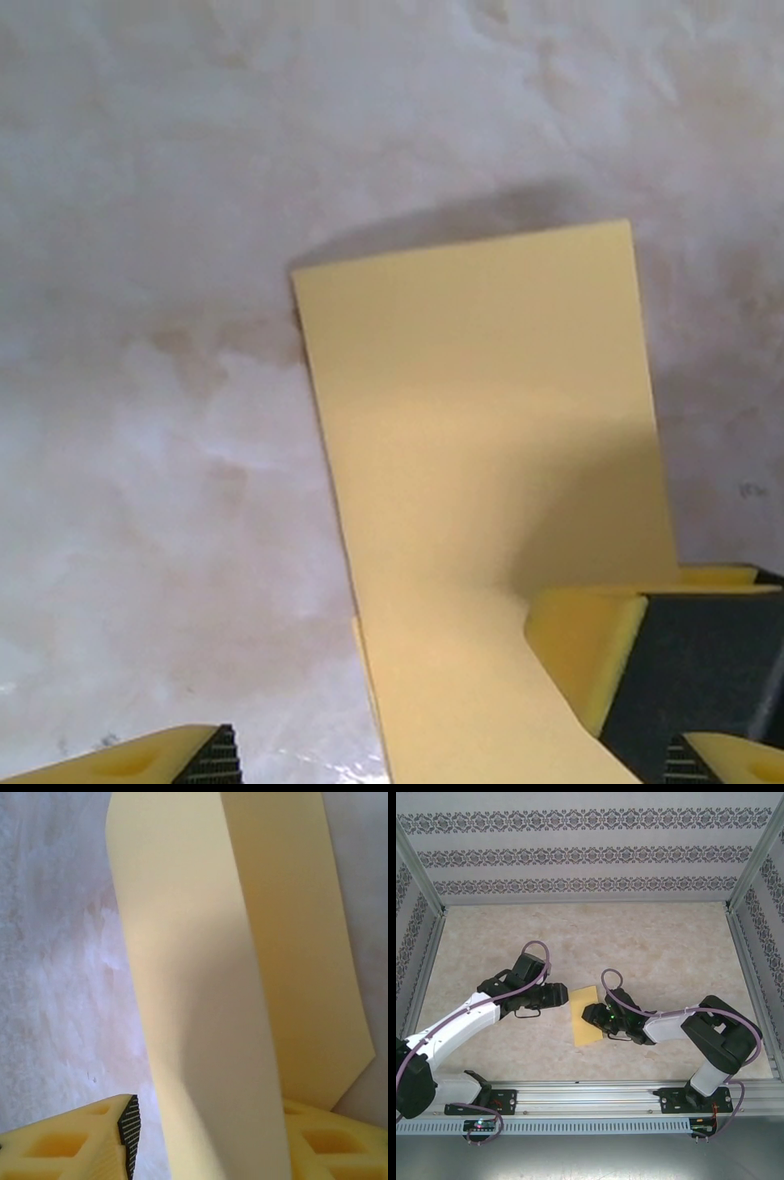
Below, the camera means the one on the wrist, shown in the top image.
Prompt: if the hand moves 20 centimetres straight ahead, does it still fall short of the sheet at x=482, y=454
(Y/N)
Response: N

Prompt: How far should the hand move laterally to line up with the sheet at x=482, y=454? I need it in centimeters.
Response: Right by 0.8 centimetres

